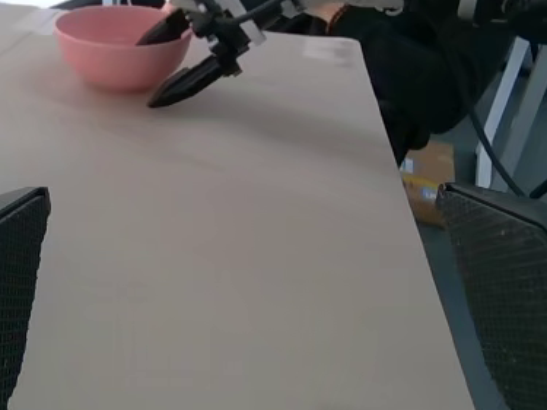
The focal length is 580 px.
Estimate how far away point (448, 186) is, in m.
0.10
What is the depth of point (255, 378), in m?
0.27
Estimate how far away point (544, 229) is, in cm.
7.6
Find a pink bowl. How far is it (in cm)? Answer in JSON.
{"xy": [152, 63], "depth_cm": 52.7}
